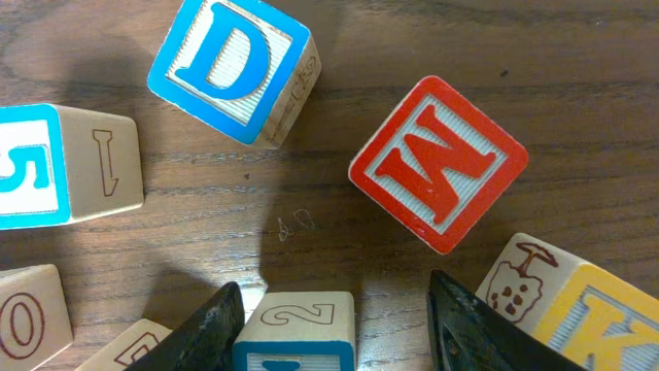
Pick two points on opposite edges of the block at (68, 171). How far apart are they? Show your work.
Physical size ≈ 2.9 cm
Endpoints: (64, 107), (72, 221)
Size in pixels = sqrt((72 - 64)^2 + (221 - 107)^2) = 114 px
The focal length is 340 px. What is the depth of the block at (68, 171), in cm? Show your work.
Depth = focal length * physical size / size in pixels = 340 * 2.9 / 114 = 8.6 cm
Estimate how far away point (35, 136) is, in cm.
8.1
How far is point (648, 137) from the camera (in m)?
0.101
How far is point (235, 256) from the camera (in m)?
0.112
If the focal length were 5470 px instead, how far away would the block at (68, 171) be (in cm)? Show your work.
Depth = focal length * physical size / size in pixels = 5470 * 2.9 / 114 = 139.1 cm
